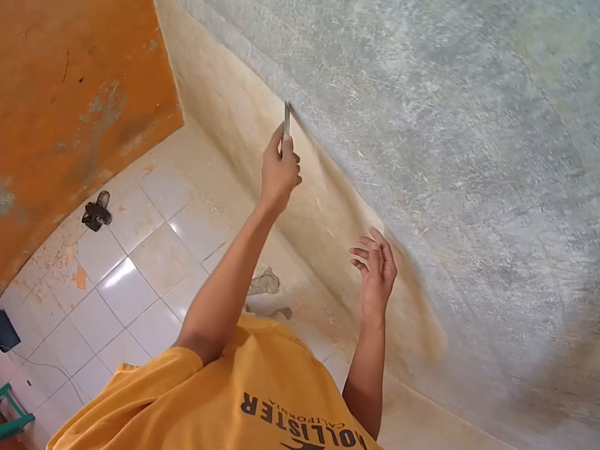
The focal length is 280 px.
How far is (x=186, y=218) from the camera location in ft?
4.96

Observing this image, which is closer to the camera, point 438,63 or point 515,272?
point 438,63

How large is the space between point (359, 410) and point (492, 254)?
0.34 metres

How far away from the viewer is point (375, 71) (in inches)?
12.00

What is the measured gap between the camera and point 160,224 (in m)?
1.46

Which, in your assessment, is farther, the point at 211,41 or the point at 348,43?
the point at 211,41

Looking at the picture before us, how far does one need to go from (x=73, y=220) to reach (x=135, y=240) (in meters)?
0.47

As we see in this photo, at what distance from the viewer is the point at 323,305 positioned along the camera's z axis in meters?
1.59

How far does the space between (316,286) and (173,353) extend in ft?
4.27

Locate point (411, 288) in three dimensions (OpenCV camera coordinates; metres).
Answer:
(0.267, 0.150, 0.629)

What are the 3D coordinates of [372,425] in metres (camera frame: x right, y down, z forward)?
(0.139, 0.359, 0.403)

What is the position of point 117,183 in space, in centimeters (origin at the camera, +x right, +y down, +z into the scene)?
(-107.4, -24.8, 140.2)

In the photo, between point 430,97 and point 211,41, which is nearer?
point 430,97

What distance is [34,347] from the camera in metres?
1.15

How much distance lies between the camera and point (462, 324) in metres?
0.50

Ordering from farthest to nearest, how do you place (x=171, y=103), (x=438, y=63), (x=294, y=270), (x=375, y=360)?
(x=294, y=270) > (x=171, y=103) > (x=375, y=360) > (x=438, y=63)

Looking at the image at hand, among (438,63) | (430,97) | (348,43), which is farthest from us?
(348,43)

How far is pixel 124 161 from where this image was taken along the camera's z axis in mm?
1348

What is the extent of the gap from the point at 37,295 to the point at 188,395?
1.87 meters

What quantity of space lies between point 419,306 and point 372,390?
291 mm

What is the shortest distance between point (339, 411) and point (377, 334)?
166mm

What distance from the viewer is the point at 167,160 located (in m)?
1.49

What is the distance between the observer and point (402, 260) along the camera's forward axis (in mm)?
582
